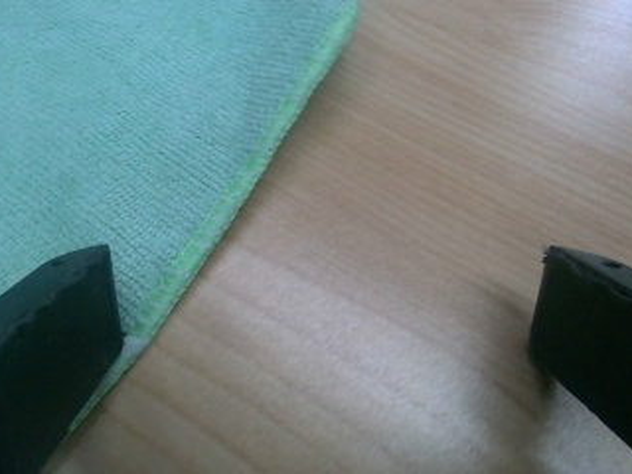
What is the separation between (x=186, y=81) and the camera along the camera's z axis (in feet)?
0.37

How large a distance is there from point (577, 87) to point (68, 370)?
0.15m

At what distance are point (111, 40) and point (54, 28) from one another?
0.067 feet

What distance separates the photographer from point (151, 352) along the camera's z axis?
9.3cm

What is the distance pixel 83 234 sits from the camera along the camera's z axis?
92 millimetres

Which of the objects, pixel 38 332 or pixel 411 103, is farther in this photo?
pixel 411 103

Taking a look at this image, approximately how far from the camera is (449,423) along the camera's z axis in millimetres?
90

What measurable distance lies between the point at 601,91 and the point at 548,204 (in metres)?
0.05

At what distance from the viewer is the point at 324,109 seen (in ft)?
0.42

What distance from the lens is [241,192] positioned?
10.0cm

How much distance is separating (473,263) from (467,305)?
1.1cm

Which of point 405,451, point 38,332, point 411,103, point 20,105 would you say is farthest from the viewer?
point 411,103

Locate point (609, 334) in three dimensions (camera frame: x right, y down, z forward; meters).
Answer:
(0.046, 0.015, 0.070)

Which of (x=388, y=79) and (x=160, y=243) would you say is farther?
(x=388, y=79)

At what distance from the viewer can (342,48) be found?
14.0cm

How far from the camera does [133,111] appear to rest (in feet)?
0.35

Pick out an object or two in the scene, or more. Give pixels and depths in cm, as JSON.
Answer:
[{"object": "cloth", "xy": [46, 127], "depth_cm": 10.4}, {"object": "hem", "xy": [243, 198], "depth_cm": 10.1}]

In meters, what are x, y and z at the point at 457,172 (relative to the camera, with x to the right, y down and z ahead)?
(0.038, -0.017, 0.119)
